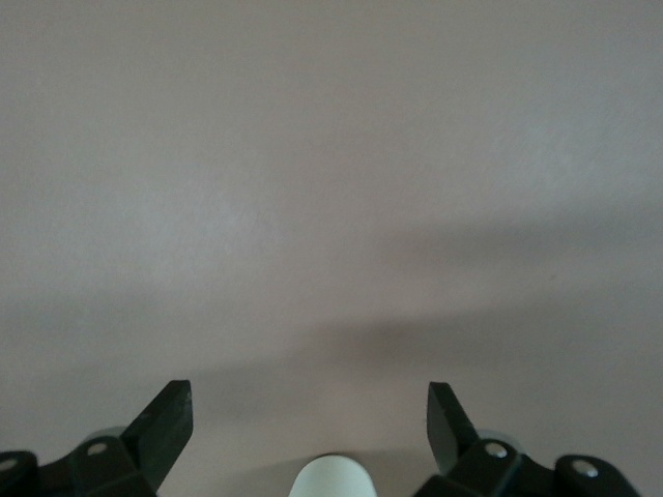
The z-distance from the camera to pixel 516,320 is 0.280 m.
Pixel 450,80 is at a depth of 0.273 m.
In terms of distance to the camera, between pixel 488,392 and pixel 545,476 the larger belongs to pixel 488,392.
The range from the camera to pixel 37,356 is 0.291 m.
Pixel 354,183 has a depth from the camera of 0.278 m.
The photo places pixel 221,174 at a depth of 0.280 m.
